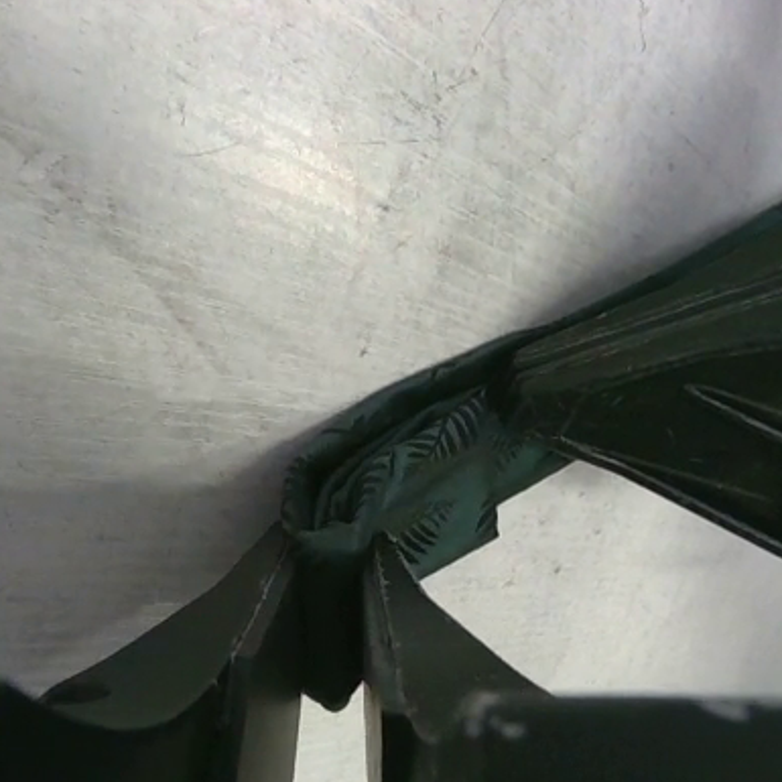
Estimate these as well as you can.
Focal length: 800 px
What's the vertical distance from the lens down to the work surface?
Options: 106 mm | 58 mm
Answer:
106 mm
